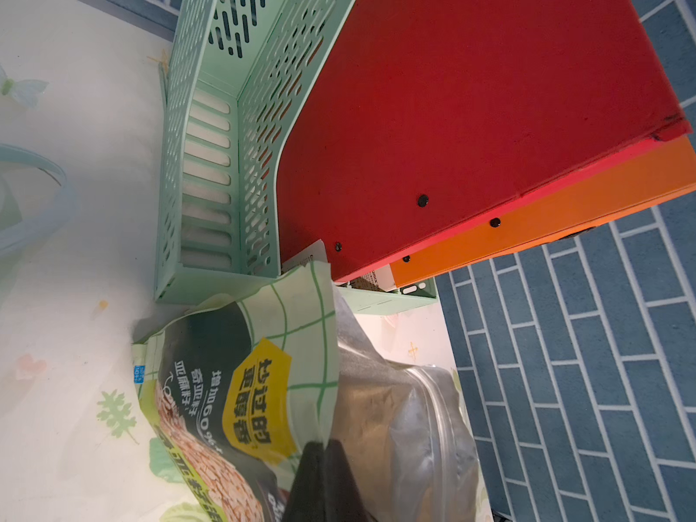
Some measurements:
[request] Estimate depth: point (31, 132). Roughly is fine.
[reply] 23cm.
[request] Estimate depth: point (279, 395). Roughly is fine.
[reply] 10cm.
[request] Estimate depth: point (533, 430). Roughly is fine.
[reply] 52cm.
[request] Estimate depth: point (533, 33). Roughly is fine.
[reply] 17cm.
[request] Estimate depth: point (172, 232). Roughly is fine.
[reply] 22cm.
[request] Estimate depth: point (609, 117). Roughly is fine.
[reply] 15cm.
